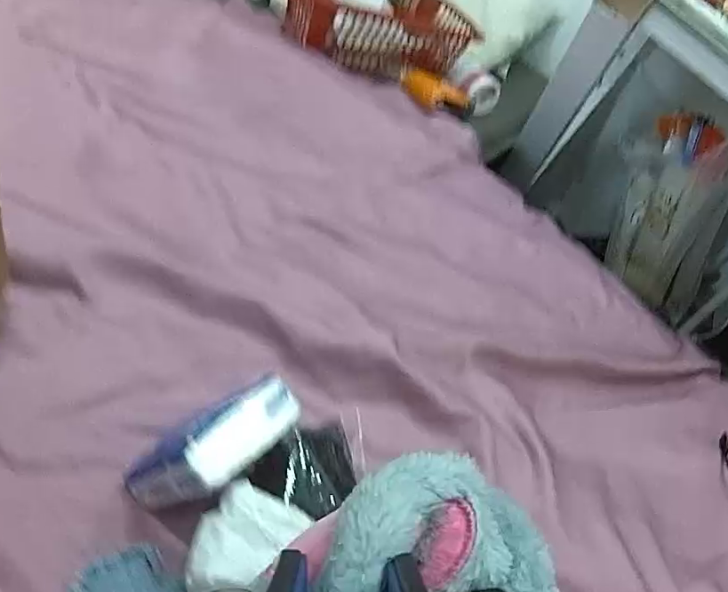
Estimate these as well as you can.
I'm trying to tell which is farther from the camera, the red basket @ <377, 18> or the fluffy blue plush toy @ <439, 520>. the red basket
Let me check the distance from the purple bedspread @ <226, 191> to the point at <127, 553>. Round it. 25 cm
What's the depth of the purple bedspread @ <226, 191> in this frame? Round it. 41 cm
